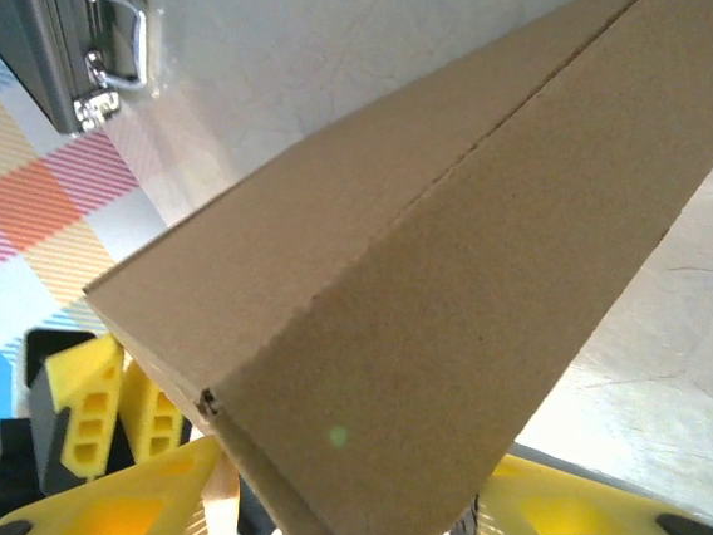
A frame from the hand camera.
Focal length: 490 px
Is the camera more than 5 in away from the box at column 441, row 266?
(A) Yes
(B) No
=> (B) No
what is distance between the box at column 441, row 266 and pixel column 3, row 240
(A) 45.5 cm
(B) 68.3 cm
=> (B) 68.3 cm
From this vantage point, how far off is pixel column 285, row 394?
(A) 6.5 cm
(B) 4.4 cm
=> (A) 6.5 cm
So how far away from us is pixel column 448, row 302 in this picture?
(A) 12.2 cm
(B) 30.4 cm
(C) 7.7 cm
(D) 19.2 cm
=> (C) 7.7 cm
